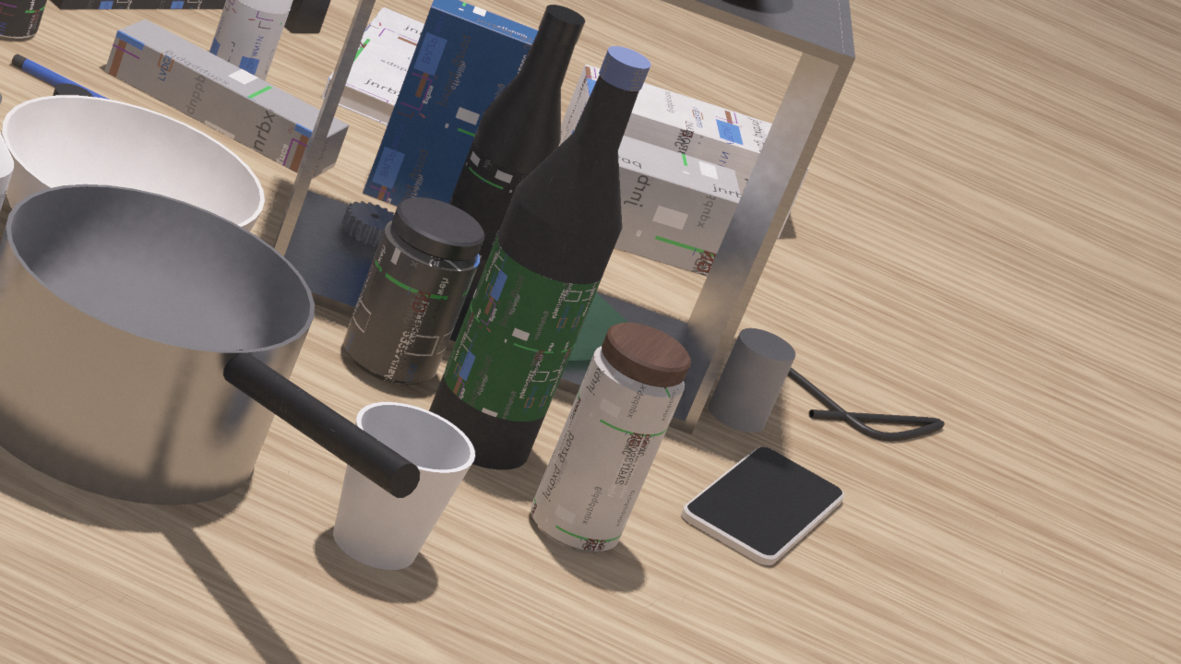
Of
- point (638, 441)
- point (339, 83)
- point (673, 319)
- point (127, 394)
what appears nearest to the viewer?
point (127, 394)

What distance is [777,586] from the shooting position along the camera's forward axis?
211.3 cm

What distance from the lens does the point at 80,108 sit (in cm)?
221.1

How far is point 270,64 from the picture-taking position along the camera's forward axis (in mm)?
2525

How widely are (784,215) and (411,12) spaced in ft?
2.34

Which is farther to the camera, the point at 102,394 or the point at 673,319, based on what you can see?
the point at 673,319

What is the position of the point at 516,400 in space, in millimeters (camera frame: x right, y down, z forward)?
(-50, 46, 2089)

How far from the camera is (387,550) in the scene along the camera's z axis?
1.94m

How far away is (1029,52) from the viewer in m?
3.35

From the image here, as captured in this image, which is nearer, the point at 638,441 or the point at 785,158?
the point at 638,441

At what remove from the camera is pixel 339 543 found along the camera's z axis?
1.95 metres

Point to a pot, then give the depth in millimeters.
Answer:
[145, 389], 1873 millimeters

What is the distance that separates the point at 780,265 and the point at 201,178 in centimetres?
57.7

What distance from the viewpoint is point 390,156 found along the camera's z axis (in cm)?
241.1

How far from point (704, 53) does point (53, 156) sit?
3.061 feet

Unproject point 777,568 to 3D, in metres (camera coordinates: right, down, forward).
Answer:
(0.129, 0.163, 2.136)

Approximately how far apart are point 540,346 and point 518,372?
0.077ft

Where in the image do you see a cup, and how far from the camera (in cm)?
(411, 518), 192.8 cm

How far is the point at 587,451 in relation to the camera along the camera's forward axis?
202.2cm
